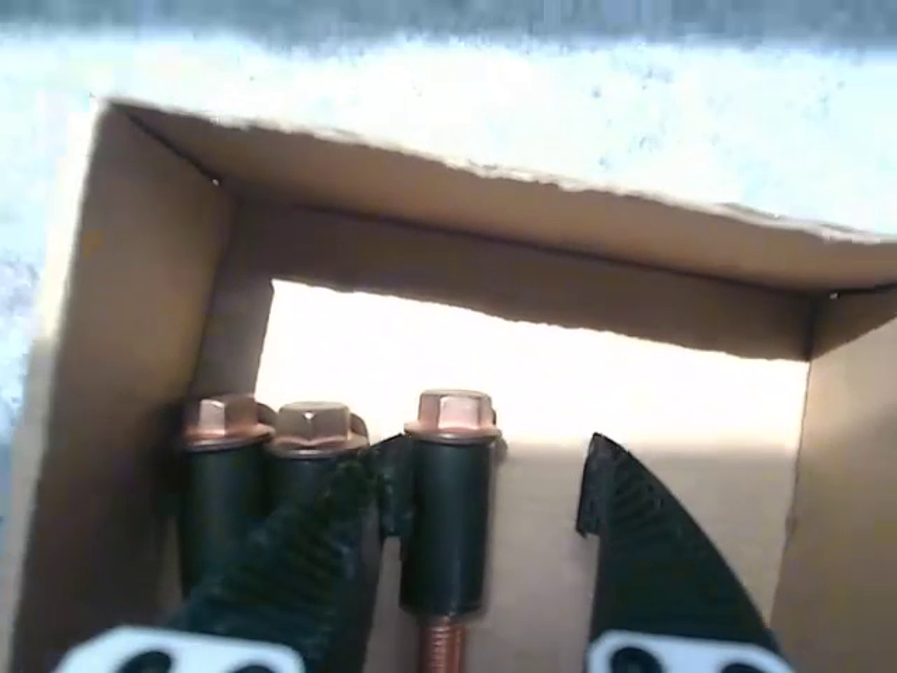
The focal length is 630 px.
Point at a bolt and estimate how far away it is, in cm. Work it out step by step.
Pixel: (450, 414)
Edges: (418, 416), (495, 416)
Span in the image = 495 - 418 = 77 px
Physical span ≈ 1.6 cm
Distance from the camera = focal length · physical span / span in the image = 630 · 1.6 / 77 = 13.1 cm
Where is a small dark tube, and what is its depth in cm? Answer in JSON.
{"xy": [222, 494], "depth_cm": 12.5}
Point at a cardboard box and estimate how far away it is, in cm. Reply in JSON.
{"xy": [288, 265], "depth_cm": 14.5}
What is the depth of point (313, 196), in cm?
13.4
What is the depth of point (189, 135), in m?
0.104
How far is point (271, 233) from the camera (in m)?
0.145
